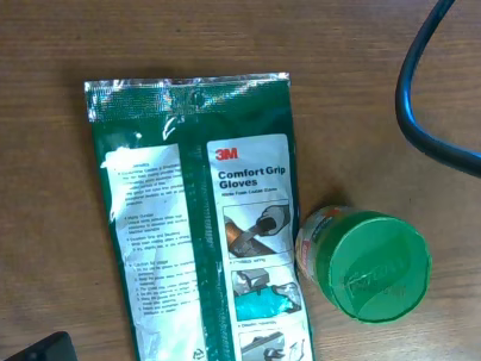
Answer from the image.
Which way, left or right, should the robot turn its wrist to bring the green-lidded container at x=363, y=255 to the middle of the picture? right
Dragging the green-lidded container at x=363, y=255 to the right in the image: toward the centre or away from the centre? away from the centre
